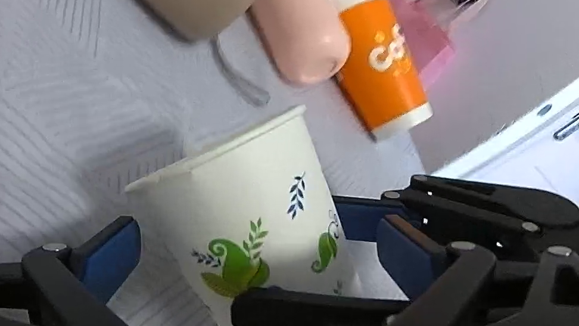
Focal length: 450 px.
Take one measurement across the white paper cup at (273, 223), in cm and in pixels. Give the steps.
Real size ~ 5.4 cm
Opposite edges: (180, 266), (331, 197)
Size in the image = sqrt((331 - 180)**2 + (266 - 197)**2) = 166 px
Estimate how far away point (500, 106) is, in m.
0.831
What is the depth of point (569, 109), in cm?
79.3
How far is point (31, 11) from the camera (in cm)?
19.6
